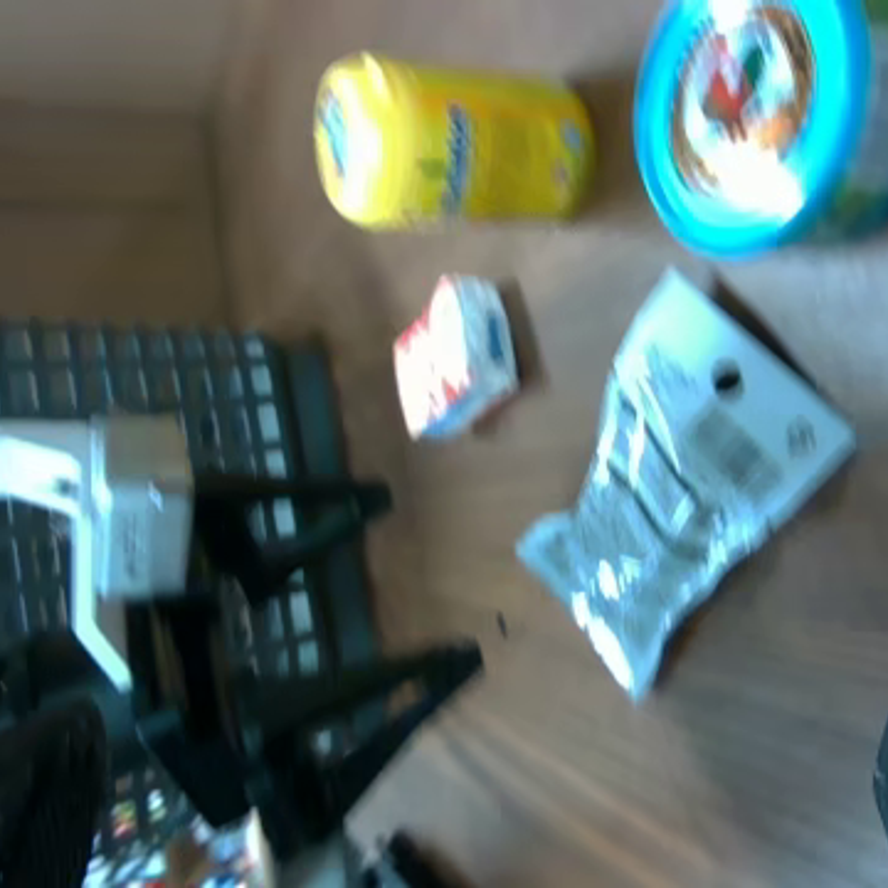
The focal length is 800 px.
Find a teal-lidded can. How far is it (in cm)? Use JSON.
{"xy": [793, 87], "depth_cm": 18.2}
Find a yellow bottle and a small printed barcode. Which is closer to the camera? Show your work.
Yellow bottle: at (442, 144), depth ≈ 26.6 cm
Small printed barcode: at (716, 440), depth ≈ 24.1 cm
Comparison: 24.1 < 26.6
Answer: small printed barcode
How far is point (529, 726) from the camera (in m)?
0.401
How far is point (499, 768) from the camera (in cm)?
43.6
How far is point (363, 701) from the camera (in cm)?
23.4
